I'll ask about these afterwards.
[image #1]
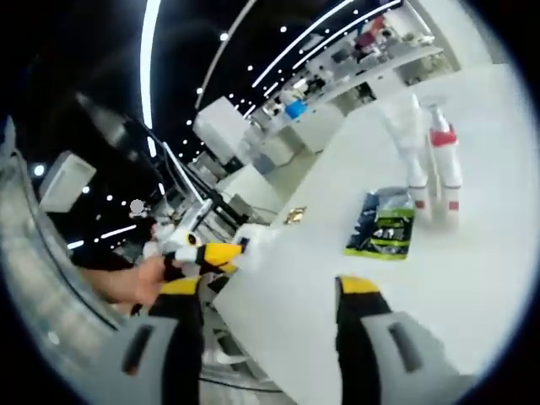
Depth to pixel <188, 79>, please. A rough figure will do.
about 253 cm
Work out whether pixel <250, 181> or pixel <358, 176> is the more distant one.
pixel <250, 181>
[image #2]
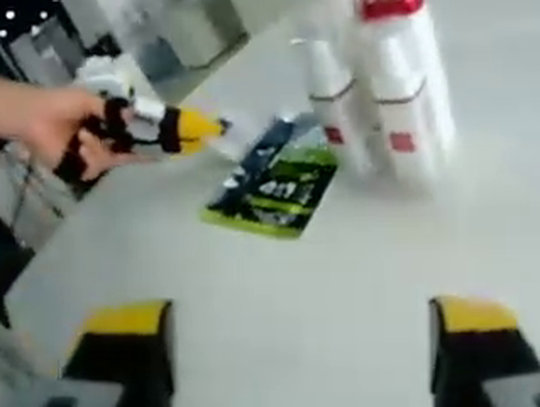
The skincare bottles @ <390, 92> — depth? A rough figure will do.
about 18 cm
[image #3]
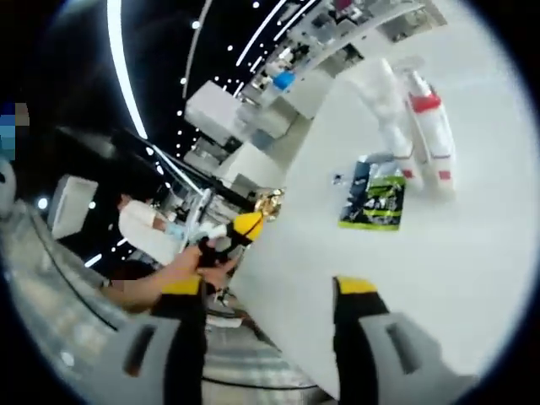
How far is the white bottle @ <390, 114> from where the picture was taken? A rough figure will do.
about 14 cm
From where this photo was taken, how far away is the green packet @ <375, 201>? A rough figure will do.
about 25 cm
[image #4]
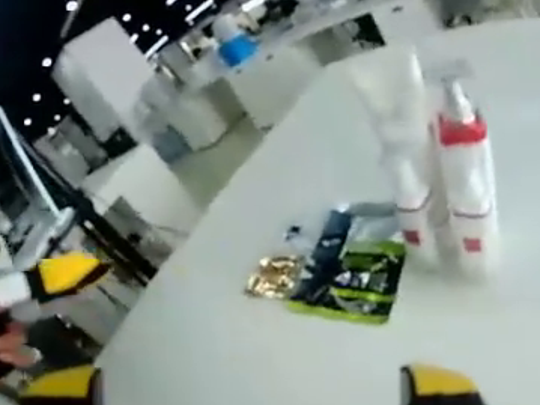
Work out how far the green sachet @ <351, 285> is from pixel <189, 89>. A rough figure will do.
about 337 cm
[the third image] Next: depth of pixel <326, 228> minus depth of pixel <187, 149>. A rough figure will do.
about -443 cm
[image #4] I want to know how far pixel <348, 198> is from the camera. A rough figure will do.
about 42 cm
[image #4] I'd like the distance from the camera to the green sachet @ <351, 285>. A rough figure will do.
about 30 cm
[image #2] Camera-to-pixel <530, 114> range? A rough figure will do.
about 23 cm
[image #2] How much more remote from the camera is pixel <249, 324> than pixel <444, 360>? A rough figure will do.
about 15 cm
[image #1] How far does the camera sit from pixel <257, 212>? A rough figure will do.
about 207 cm
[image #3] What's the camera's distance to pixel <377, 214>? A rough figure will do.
about 24 cm
